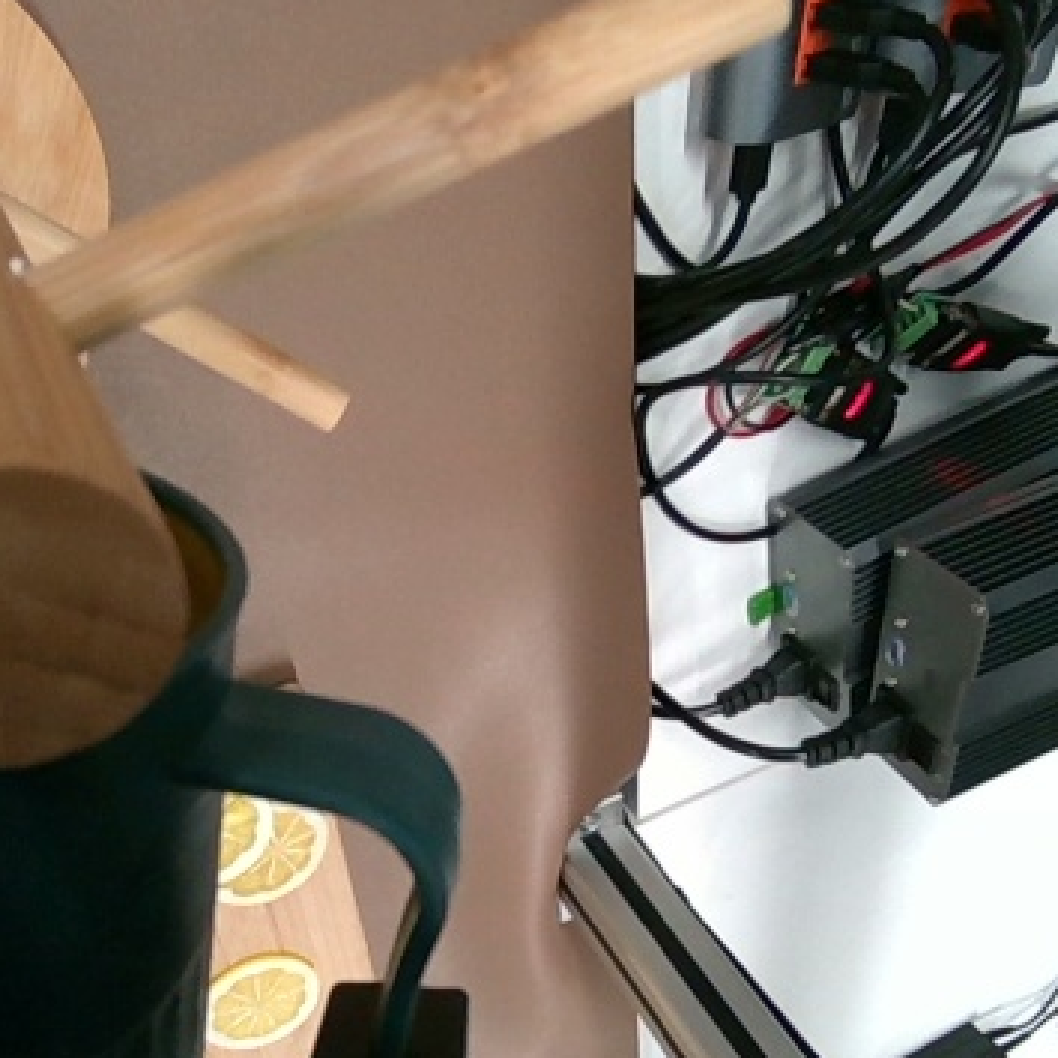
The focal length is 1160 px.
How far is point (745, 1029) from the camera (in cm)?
49.6
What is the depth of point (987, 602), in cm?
44.9
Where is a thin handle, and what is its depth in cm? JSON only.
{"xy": [709, 4], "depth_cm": 12.3}
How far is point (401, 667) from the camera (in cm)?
48.0
